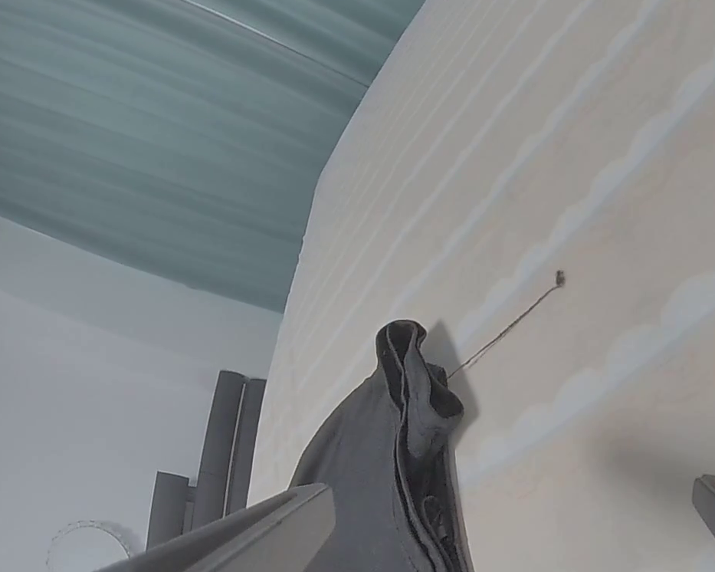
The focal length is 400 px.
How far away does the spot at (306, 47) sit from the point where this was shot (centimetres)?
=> 146.4 cm.
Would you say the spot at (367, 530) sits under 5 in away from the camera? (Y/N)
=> N.
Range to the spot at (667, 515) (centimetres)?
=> 8.3 cm.
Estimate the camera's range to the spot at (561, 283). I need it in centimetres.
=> 16.0 cm.
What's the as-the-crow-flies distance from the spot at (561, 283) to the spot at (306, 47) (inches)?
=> 63.9 in.
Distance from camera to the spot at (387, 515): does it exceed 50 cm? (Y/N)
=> N.
